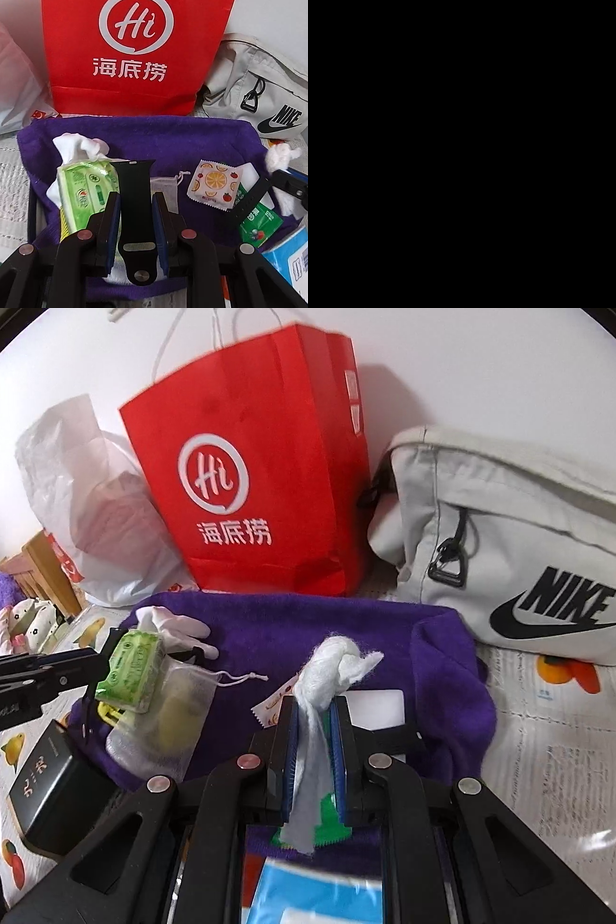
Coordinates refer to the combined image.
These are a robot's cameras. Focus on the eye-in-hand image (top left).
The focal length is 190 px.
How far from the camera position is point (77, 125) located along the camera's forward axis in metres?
0.232

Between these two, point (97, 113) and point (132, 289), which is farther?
point (97, 113)

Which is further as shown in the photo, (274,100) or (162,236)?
(274,100)

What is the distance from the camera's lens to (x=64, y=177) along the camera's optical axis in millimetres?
149

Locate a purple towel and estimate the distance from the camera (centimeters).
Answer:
[170, 135], 28.8 centimeters

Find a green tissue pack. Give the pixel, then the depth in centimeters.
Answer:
[85, 191], 14.7 centimeters

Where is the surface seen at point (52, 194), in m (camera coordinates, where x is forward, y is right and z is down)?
(0.178, -0.104, 0.043)

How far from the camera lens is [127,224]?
11.6cm

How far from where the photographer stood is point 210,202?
0.757ft

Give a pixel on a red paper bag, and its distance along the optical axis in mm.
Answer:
(132, 26), 183 mm

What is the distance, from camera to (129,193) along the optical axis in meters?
0.127

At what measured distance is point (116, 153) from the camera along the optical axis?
254mm

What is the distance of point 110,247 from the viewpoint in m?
0.074

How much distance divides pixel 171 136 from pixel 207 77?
123 mm

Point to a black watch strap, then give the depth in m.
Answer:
[135,201], 0.124 m

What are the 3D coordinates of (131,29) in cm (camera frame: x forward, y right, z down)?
(18.6, -2.3, -14.3)

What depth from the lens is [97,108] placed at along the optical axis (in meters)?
0.278

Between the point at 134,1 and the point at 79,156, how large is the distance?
7.03 inches

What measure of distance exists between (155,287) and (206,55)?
276 mm

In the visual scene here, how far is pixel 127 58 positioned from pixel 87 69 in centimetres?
5.5

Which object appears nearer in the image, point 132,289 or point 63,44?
point 132,289

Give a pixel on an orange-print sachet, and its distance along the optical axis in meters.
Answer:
[214,185], 0.240 meters
